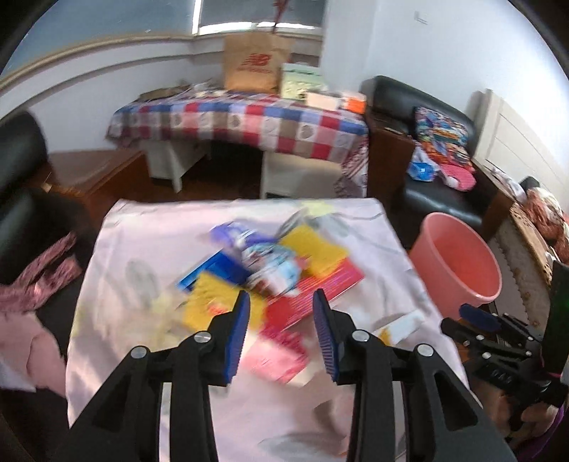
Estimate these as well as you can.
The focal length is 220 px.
Checking: how far is point (277, 429) from my camera right now? Report lengths in inches.
roughly 6.1 inches
How far is point (246, 98) from where the picture was taken? Report lengths in inches.
roughly 34.6 inches
How far from the camera would you say point (335, 101) is? Report lengths in inches.
roughly 33.5 inches
